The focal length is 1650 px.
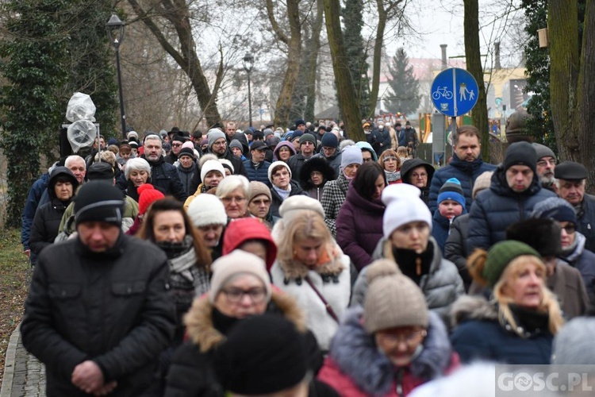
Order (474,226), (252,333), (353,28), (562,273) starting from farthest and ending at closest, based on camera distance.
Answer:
(353,28), (474,226), (562,273), (252,333)

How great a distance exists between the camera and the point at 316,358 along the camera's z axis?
8.14 m

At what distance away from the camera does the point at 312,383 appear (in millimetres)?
6788

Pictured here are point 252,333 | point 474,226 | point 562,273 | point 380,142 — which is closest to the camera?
point 252,333

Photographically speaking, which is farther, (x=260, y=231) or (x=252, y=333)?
(x=260, y=231)

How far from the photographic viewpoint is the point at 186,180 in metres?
24.6

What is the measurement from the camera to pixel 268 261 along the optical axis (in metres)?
10.3

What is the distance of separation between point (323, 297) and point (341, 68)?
86.7ft

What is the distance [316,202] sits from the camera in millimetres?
12760

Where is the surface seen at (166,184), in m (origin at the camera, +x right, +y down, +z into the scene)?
(-1.81, -0.19, 22.80)

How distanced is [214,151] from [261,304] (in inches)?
699

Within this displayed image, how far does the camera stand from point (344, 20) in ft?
251

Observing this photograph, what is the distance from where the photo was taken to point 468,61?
29.4m

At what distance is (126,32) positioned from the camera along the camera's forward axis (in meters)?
66.7

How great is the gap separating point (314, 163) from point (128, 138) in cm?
2223

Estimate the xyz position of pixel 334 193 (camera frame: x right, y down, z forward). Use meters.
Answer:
(0.39, -0.05, 17.46)

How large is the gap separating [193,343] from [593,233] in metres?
6.55

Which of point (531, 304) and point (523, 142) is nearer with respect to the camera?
point (531, 304)

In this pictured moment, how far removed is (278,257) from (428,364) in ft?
10.1

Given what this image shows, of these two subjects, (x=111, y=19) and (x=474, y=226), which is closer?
(x=474, y=226)

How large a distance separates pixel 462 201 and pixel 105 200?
239 inches

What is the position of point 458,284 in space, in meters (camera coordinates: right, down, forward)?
(0.94, 0.50, 9.61)

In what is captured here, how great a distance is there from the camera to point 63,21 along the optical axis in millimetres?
46363
